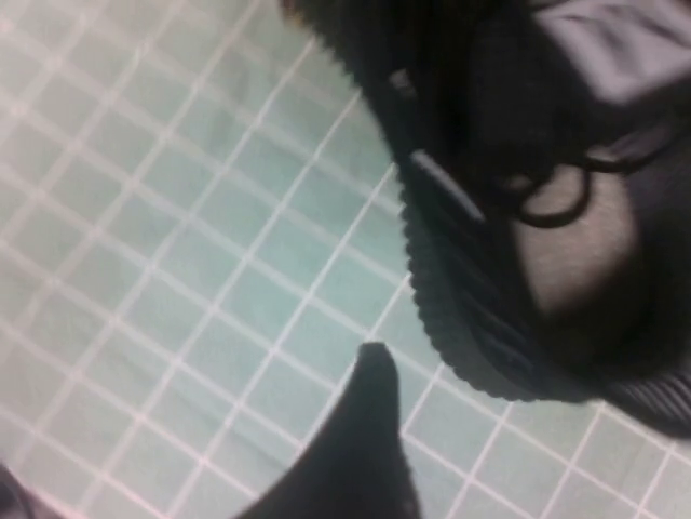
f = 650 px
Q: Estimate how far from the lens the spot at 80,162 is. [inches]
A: 17.8 inches
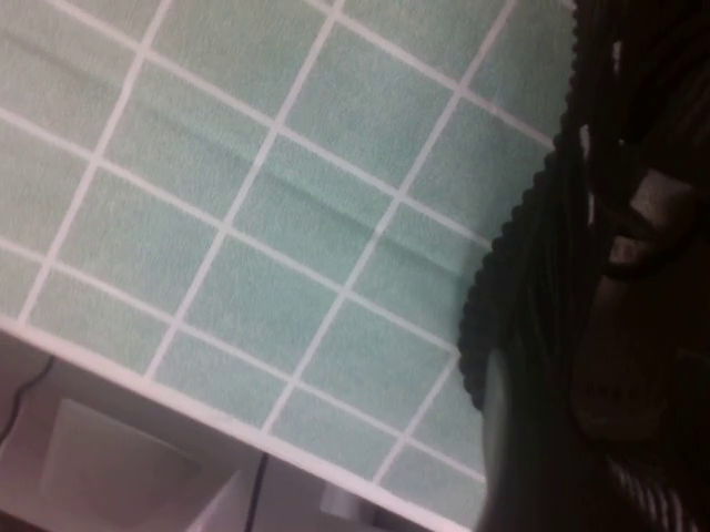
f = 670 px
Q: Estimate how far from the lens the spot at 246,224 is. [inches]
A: 9.4 inches
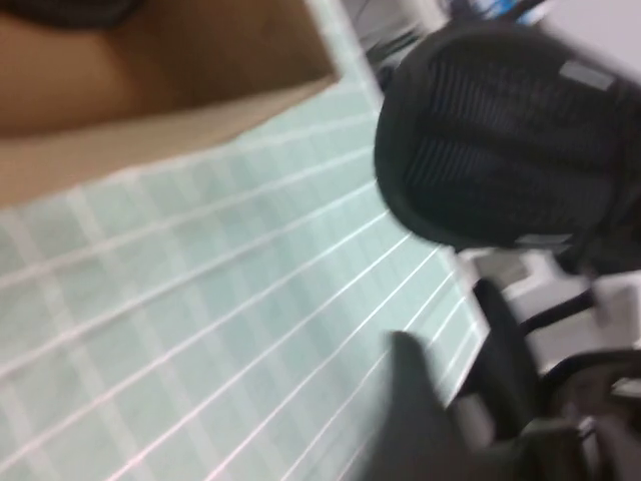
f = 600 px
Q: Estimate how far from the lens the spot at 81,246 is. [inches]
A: 13.2 inches
